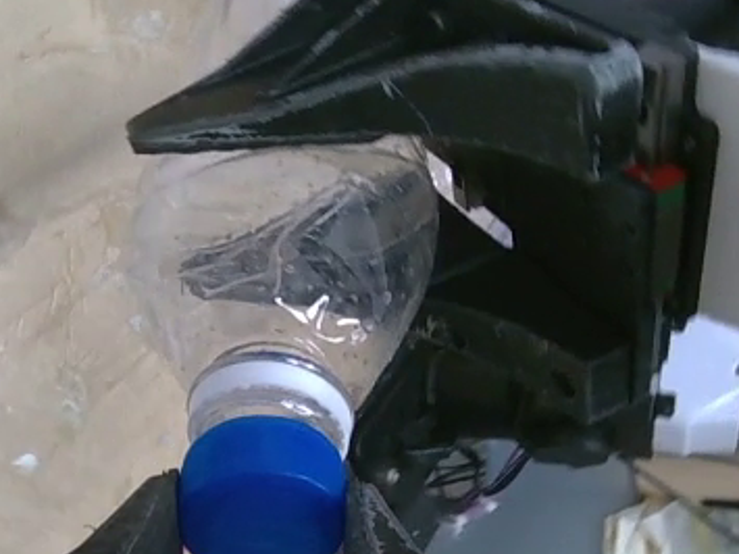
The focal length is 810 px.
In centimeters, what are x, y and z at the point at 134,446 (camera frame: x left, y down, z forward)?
(10.1, 7.3, 33.6)

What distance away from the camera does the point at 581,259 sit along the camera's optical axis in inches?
7.46

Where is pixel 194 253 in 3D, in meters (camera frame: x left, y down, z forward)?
(0.038, -0.005, 0.174)

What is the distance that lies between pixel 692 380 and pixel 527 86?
0.32m

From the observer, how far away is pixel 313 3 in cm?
21.0

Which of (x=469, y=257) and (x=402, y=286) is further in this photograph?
(x=469, y=257)

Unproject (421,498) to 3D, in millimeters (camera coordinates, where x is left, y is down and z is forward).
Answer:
(-33, 141, 510)

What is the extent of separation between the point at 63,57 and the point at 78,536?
19.0 cm

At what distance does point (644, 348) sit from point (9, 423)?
0.734 feet

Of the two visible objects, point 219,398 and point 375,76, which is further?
point 375,76

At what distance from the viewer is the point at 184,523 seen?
0.13 meters

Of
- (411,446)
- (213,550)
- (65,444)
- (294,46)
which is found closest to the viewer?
(213,550)

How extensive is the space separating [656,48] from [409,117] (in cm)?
4.9

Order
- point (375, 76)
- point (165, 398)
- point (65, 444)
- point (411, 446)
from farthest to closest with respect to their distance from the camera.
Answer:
point (411, 446)
point (165, 398)
point (65, 444)
point (375, 76)

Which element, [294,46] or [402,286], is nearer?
[402,286]

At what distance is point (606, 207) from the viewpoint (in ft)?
0.57

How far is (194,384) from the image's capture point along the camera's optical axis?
0.15 metres

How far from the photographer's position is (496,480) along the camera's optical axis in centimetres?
59.8

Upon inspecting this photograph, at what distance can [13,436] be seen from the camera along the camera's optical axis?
0.29m

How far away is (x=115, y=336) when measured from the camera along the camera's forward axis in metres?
0.33

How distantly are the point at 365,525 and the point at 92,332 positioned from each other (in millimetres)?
239

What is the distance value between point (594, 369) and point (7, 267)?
215 mm

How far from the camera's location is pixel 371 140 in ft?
0.60
